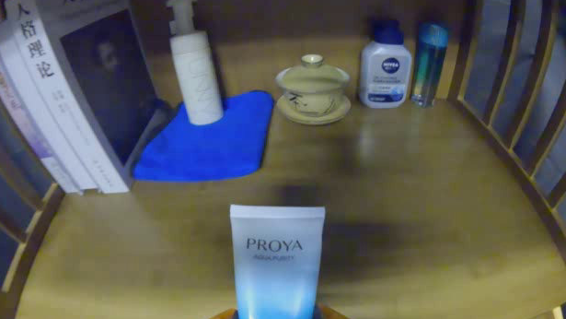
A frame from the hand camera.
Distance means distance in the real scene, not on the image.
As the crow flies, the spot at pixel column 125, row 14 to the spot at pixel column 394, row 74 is 32.4 cm.
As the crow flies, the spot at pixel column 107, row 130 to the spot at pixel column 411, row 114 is 34.2 cm.
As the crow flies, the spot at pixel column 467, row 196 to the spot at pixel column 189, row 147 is 27.5 cm.
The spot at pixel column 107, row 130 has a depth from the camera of 25.0 cm.
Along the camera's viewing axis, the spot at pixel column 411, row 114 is 34.2 cm out.
